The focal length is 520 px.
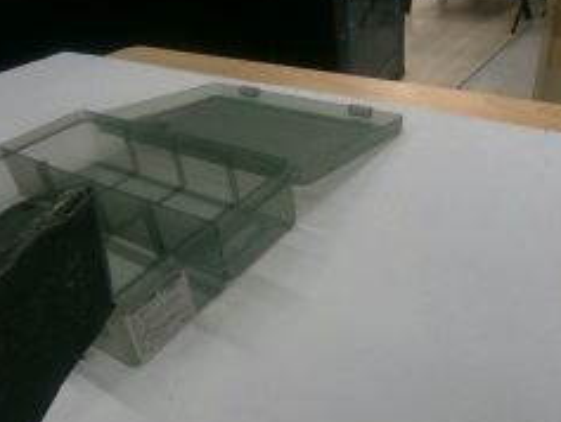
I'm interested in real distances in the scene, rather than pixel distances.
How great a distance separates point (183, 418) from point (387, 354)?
0.09m

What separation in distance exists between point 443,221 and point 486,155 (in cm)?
8.6

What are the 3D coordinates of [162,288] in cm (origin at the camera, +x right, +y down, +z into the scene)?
(-5.1, 3.3, 22.8)

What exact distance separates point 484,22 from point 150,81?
2.95m

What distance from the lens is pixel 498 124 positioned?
382 mm

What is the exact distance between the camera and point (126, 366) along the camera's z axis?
0.23 m

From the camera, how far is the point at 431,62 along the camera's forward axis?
8.143ft

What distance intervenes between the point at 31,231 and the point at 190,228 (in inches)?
7.49

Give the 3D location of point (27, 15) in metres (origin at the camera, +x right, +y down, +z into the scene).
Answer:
(-0.417, -0.324, 0.888)

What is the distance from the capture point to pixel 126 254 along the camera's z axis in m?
0.30

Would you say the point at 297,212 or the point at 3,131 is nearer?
the point at 297,212

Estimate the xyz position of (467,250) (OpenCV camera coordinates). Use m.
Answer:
(0.100, 0.021, 0.266)

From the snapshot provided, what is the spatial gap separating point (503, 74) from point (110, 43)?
6.116 ft

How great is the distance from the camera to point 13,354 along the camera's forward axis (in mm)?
66

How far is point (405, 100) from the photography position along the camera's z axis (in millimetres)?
482

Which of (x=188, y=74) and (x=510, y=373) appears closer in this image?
(x=510, y=373)

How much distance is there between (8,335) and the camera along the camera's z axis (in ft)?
0.21

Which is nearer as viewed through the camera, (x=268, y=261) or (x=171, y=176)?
(x=268, y=261)

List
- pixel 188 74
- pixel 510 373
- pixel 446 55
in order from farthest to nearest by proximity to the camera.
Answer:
pixel 446 55 → pixel 188 74 → pixel 510 373

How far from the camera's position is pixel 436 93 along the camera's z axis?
48.9 centimetres

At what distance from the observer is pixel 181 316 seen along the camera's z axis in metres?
0.24

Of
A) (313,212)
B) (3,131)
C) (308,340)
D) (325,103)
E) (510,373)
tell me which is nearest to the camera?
(510,373)

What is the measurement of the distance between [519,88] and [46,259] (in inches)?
92.93
